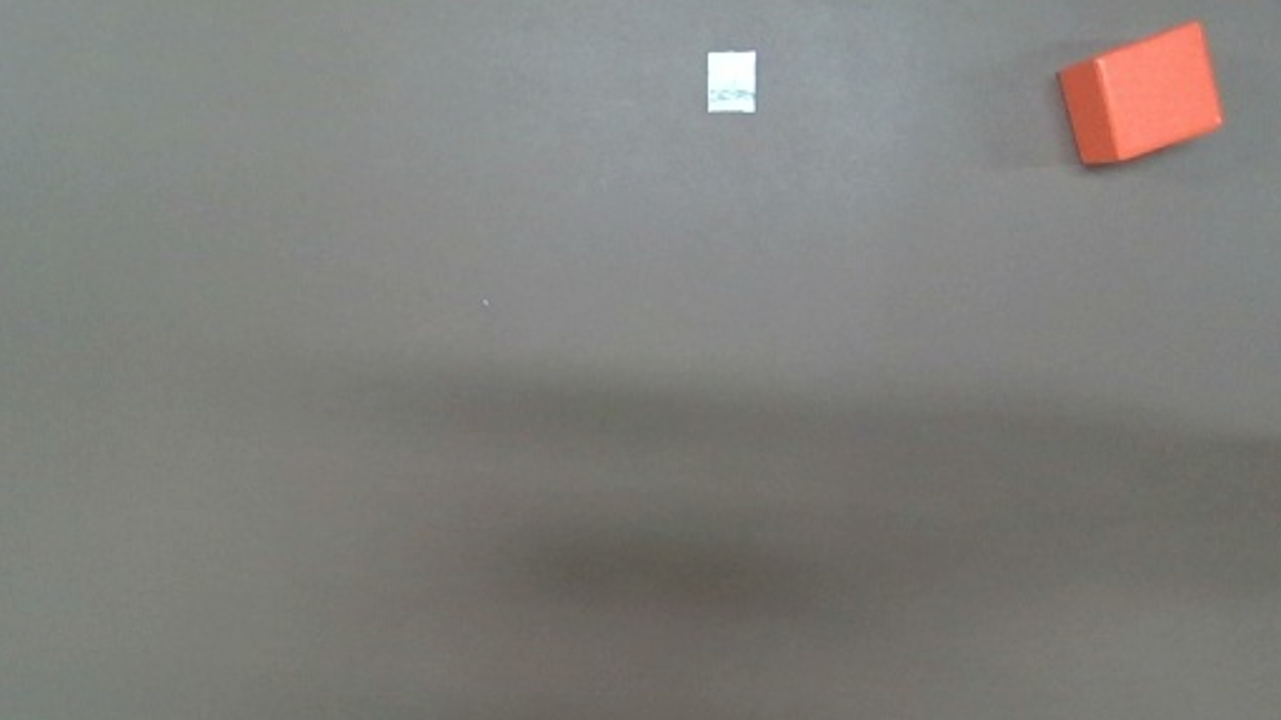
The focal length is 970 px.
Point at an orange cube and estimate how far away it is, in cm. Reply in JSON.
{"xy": [1139, 98], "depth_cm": 44.2}
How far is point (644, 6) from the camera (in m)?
0.483
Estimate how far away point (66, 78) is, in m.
0.505
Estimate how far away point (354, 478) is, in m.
0.551
